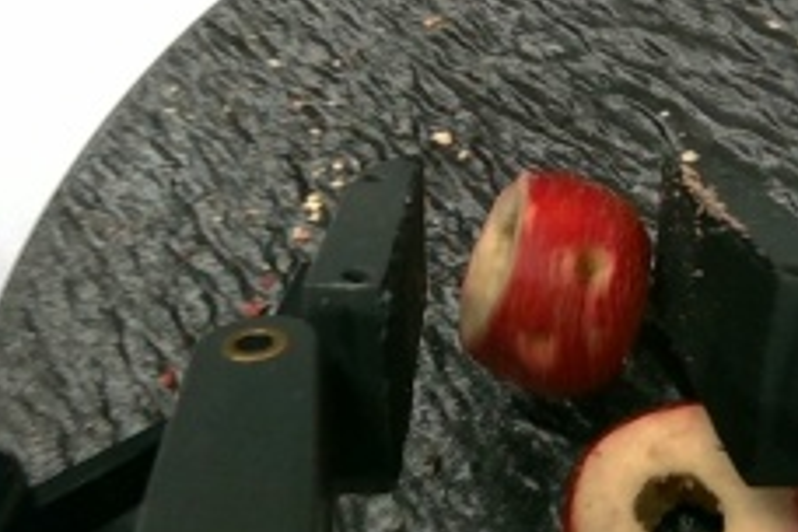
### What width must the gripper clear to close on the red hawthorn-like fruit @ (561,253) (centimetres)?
2.2 cm.

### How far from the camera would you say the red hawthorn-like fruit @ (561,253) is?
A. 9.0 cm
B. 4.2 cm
A. 9.0 cm

